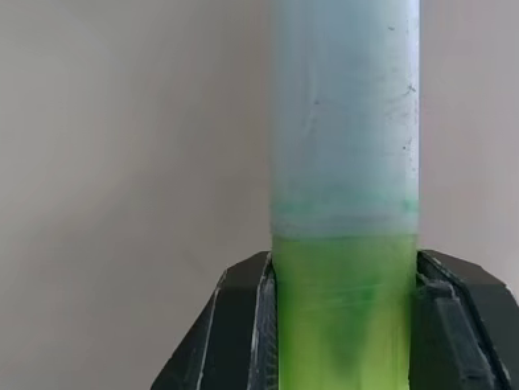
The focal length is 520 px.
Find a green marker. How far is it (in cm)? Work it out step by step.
Location: (342, 168)
Endpoints: (272, 171), (419, 171)
Size in the image = 419 − 272 = 147 px
Actual size ≈ 2.4 cm
Distance from the camera = focal length × actual size / size in the image = 520 × 2.4 / 147 = 8.5 cm
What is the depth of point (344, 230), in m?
0.083
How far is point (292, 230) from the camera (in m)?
0.085
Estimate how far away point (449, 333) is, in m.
0.067
